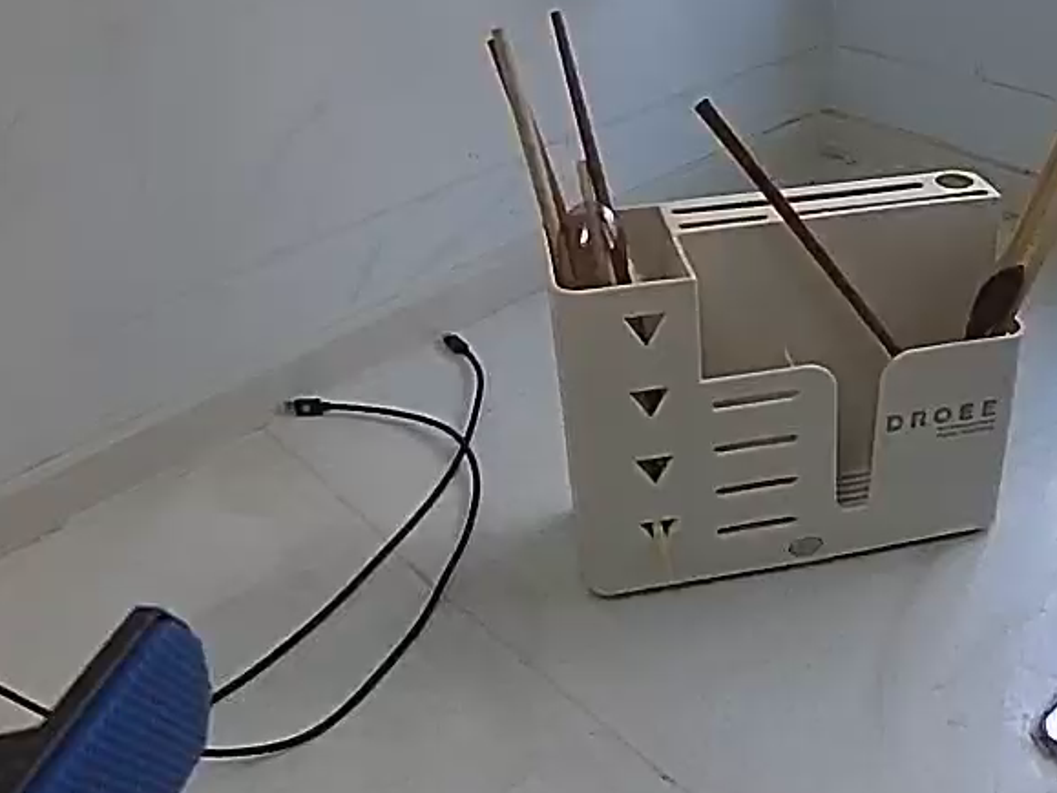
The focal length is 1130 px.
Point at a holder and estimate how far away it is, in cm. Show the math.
Location: (738, 430)
Edges: (563, 410), (1019, 348)
Span in the image = √((1019 − 563)² + (410 − 348)²) = 460 px
Physical span ≈ 20.8 cm
Depth = focal length × physical span ÷ span in the image = 1130 × 20.8 ÷ 460 = 51.1 cm
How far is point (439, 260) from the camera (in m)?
0.751
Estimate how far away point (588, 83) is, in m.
0.791
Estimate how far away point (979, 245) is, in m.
0.521
